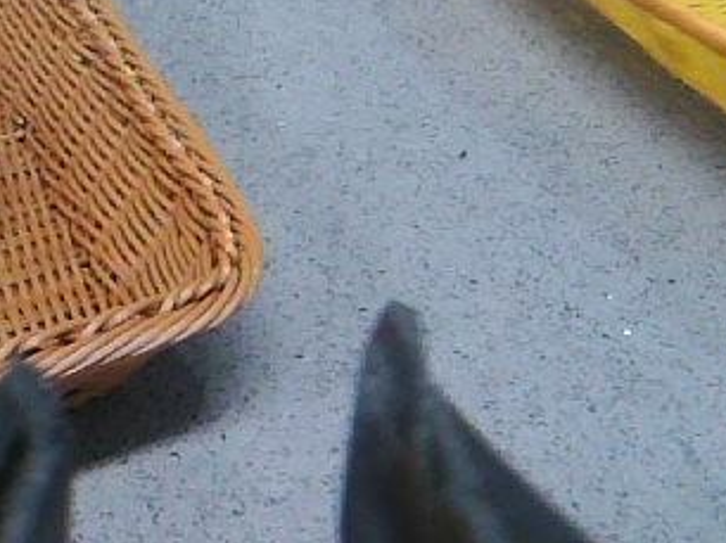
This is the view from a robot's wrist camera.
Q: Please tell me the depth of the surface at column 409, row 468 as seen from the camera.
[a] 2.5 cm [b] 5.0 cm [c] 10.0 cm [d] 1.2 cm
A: [c] 10.0 cm
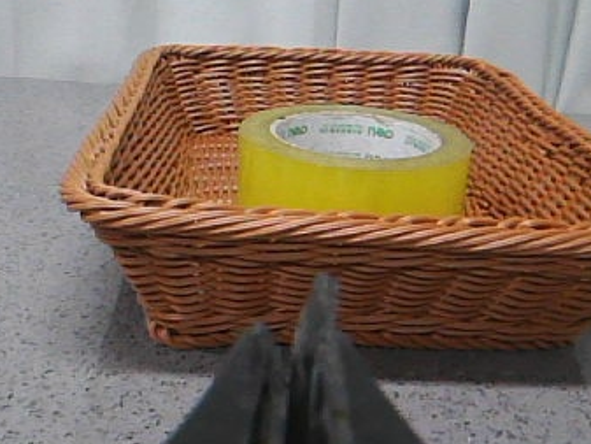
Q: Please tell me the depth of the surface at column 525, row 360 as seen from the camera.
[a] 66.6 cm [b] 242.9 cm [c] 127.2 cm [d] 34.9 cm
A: [d] 34.9 cm
